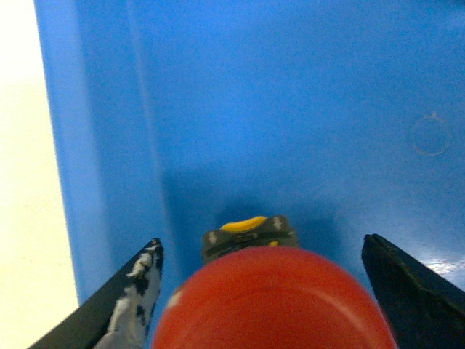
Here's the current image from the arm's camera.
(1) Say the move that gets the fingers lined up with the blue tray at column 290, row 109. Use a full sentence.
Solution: Pointing the fingers straight at the blue tray at column 290, row 109 calls for a shift of 1.2 cm right and 3.6 cm up.
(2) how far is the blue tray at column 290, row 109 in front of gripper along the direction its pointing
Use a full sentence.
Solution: Along the gripper's pointing direction, the blue tray at column 290, row 109 lies ahead of the fingertips by 4.0 cm.
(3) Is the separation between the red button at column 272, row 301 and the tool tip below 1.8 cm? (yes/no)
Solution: No
